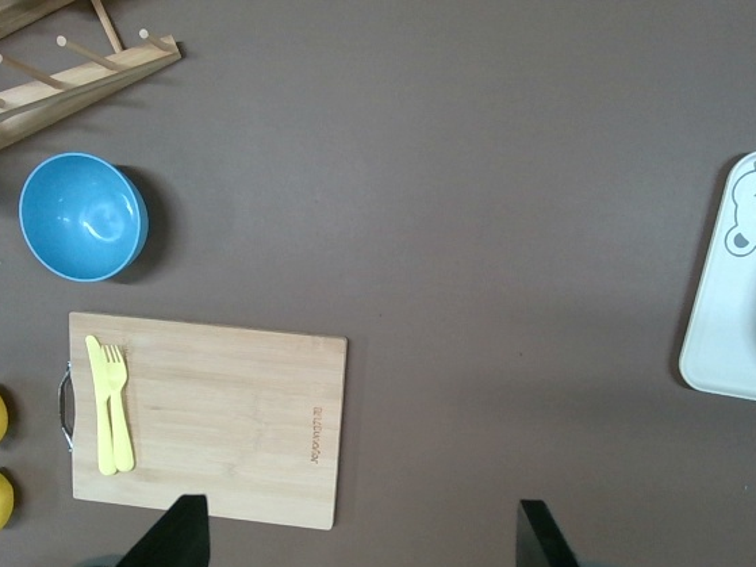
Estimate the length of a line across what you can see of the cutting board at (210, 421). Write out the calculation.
Physical span ≈ 32.4 cm
Edges: (75, 408), (340, 434)
Apparent span = sqrt((340 - 75)^2 + (434 - 408)^2) = 266 px
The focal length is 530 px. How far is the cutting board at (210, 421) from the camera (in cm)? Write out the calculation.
Depth = focal length * physical span / apparent span = 530 * 32.4 / 266 = 64.6 cm
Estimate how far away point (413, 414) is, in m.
0.620
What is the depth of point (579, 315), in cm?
59.2
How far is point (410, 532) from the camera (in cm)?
64.4
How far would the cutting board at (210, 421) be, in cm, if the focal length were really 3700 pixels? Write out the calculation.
Depth = focal length * physical span / apparent span = 3700 * 32.4 / 266 = 450.7 cm
